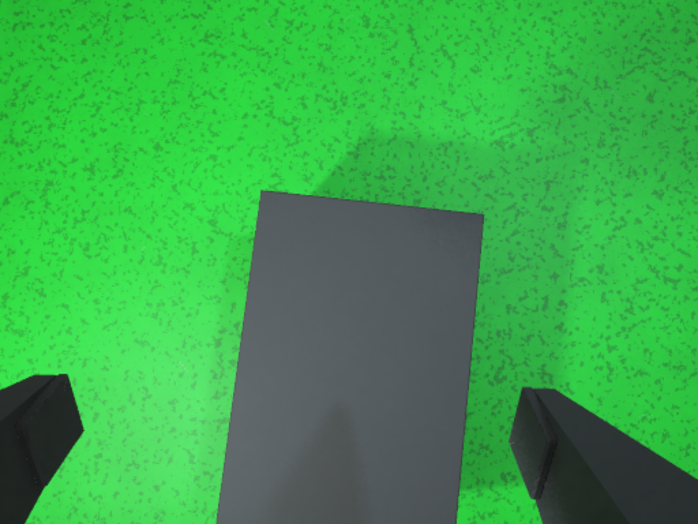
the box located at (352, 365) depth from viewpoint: 8.3 in.
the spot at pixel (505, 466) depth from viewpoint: 11.1 in.
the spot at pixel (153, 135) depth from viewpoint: 12.1 in.
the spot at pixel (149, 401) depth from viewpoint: 11.4 in.
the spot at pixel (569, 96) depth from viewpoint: 11.9 in.
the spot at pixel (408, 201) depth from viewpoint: 11.7 in.
